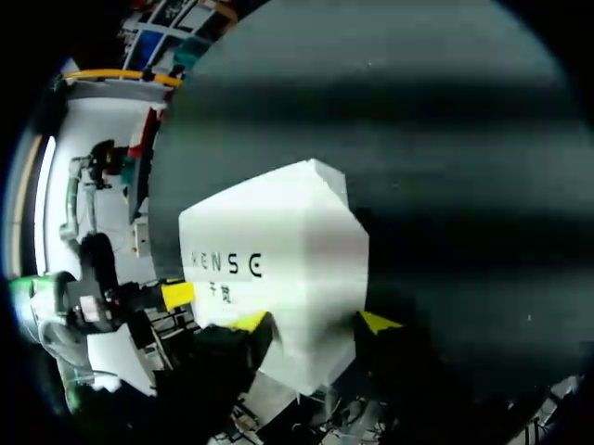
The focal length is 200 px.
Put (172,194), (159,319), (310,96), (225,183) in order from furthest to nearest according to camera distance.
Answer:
(159,319) → (172,194) → (225,183) → (310,96)

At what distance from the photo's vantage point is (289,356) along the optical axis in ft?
0.349

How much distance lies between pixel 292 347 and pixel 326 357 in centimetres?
2.3

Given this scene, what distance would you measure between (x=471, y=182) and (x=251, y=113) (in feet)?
0.739

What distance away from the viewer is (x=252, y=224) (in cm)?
11.6

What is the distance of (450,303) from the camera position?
0.320 ft

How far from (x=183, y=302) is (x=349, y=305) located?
176 millimetres

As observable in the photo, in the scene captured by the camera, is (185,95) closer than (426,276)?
No

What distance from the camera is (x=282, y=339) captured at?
0.347 ft

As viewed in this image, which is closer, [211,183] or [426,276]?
[426,276]

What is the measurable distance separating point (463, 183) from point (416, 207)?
37mm

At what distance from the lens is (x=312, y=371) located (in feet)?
0.329

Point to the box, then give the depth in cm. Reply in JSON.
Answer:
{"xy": [278, 232], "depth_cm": 10.4}

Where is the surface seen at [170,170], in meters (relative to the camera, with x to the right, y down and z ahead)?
(-0.338, -0.162, 0.362)

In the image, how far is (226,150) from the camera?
0.213 metres

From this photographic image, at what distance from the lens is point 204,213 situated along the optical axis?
156 millimetres

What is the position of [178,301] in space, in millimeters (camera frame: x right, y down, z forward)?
(-141, 70, 166)

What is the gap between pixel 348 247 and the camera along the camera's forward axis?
4.49 inches
